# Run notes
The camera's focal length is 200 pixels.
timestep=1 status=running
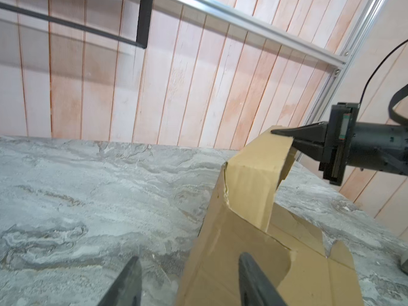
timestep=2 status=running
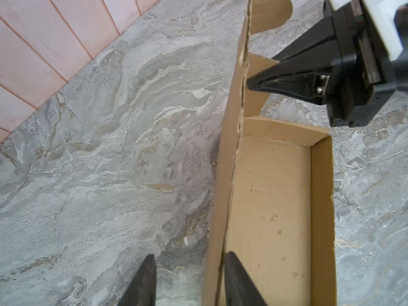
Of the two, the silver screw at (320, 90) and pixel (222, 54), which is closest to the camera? the silver screw at (320, 90)
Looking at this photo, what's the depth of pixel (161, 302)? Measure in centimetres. 31.8 centimetres
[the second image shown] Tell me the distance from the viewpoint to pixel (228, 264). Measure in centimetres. 8.6 centimetres
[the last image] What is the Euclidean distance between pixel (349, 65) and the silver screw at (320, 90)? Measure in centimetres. 3.9 centimetres
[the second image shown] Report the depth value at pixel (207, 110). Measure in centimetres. 39.0 centimetres
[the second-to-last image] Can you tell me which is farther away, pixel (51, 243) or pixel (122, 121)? pixel (122, 121)
